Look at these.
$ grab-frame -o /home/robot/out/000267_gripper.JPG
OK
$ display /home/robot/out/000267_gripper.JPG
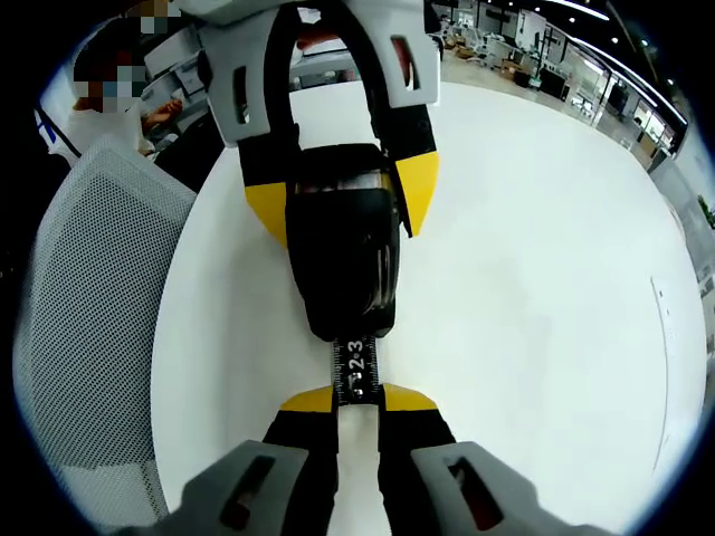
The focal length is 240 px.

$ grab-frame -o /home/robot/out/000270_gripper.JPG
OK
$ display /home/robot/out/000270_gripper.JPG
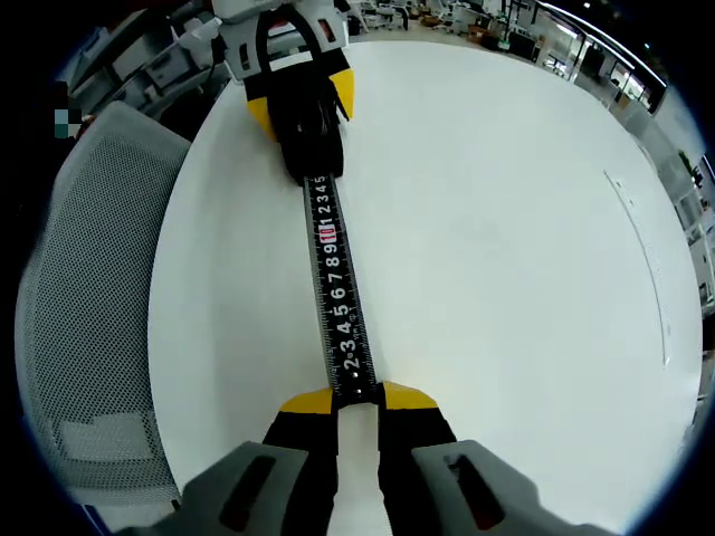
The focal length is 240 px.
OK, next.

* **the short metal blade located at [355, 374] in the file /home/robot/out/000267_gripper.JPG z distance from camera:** 12 cm
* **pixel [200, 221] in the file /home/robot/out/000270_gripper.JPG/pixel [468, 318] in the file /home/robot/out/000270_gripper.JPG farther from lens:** pixel [200, 221] in the file /home/robot/out/000270_gripper.JPG
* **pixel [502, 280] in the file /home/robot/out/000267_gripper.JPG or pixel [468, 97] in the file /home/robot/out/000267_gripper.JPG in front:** pixel [502, 280] in the file /home/robot/out/000267_gripper.JPG
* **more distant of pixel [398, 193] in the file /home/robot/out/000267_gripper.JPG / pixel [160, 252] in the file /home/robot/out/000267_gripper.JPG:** pixel [160, 252] in the file /home/robot/out/000267_gripper.JPG
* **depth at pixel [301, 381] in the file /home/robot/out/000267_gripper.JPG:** 13 cm
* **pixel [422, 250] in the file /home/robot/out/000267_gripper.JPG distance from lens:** 16 cm
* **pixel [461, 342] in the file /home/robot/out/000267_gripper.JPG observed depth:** 13 cm
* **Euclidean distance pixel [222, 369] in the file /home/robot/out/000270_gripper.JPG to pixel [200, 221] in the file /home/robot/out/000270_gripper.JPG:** 13 cm
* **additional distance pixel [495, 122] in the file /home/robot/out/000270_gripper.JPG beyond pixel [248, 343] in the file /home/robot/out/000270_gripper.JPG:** 6 cm
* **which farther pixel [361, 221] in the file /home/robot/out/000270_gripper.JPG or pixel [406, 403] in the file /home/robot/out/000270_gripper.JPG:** pixel [361, 221] in the file /home/robot/out/000270_gripper.JPG
